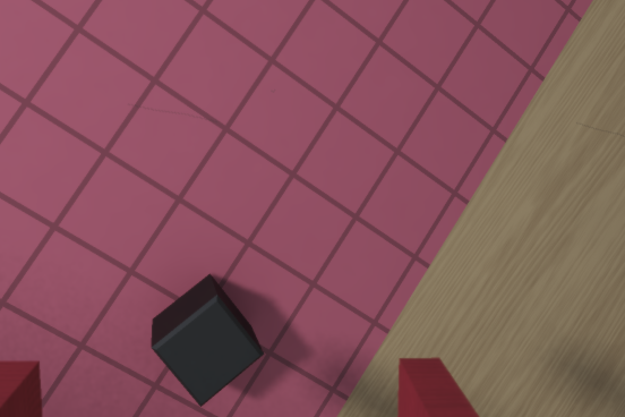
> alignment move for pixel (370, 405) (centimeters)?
right: 6.3 cm, down: 8.8 cm
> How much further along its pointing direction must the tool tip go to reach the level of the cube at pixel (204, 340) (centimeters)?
around 8.1 cm
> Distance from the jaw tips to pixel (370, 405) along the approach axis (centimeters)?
around 12.7 cm
